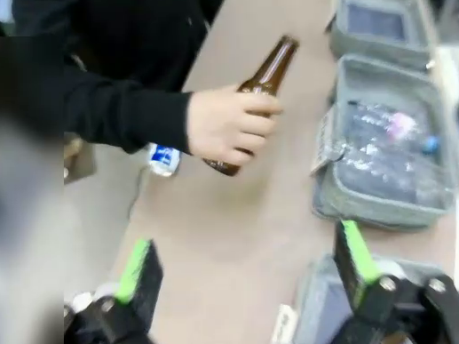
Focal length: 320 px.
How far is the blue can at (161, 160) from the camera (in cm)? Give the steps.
True size ~ 5.6 cm
Endpoints: (149, 157), (179, 165)
Apparent size = sqrt((179 - 149)**2 + (165 - 157)**2) = 31 px
Distance from the camera = focal length * true size / apparent size = 320 * 5.6 / 31 = 57.8 cm
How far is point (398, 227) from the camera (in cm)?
47.4
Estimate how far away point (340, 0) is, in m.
0.684
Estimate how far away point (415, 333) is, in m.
0.086
